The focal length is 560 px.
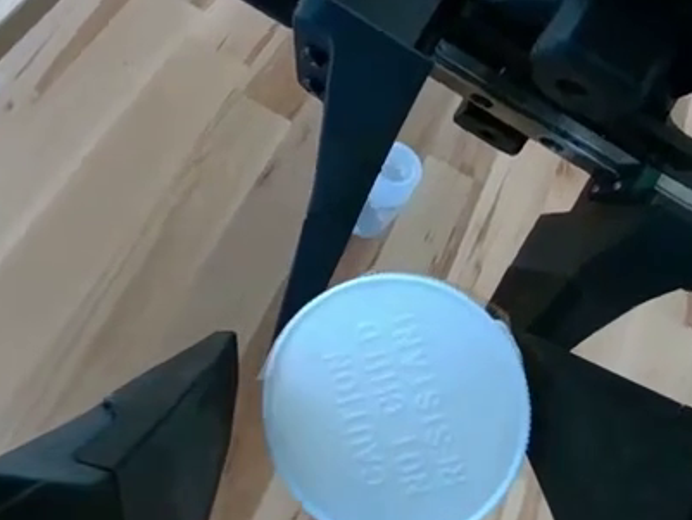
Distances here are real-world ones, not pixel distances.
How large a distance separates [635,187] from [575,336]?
4.5cm

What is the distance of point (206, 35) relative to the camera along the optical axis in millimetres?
376

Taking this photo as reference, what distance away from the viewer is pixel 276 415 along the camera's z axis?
99 mm

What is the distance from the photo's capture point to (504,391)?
0.097 meters

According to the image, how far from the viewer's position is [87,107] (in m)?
0.338

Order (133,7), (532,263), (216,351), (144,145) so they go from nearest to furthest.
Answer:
(216,351), (532,263), (144,145), (133,7)

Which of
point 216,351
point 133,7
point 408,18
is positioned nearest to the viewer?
point 216,351

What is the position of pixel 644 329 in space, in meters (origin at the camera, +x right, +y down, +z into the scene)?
(0.202, 0.047, 0.381)

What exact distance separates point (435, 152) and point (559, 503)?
0.322 metres

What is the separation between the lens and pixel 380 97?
0.122 m

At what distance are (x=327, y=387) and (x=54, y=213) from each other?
0.273m

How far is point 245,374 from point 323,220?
0.199 m

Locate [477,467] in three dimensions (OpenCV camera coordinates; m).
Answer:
(0.022, 0.035, 0.096)

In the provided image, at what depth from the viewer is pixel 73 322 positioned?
297 millimetres

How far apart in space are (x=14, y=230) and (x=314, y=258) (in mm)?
245

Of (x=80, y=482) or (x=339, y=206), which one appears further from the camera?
(x=339, y=206)

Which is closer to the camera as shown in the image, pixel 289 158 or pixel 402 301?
pixel 402 301

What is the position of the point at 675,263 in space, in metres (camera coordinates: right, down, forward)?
(0.086, 0.001, 0.147)

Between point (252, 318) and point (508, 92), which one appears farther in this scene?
point (252, 318)

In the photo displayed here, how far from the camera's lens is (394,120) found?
12.3 cm

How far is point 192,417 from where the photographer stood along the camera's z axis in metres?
0.079

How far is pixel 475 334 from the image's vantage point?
0.320ft
